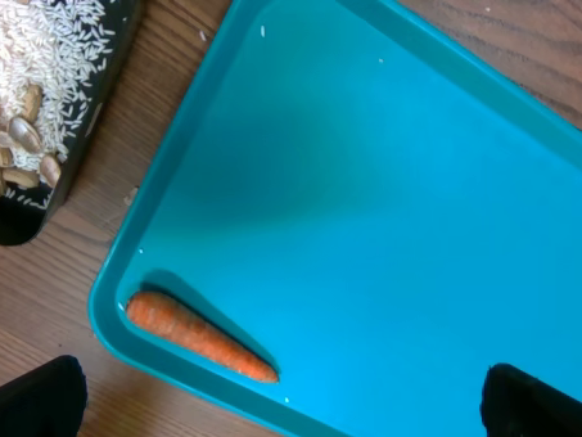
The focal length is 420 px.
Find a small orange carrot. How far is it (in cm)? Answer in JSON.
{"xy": [159, 315], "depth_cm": 28.6}
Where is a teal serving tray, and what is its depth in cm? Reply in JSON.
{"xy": [382, 216], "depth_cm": 29.1}
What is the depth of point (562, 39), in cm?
25.4
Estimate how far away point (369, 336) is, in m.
0.324
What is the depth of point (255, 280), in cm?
30.7
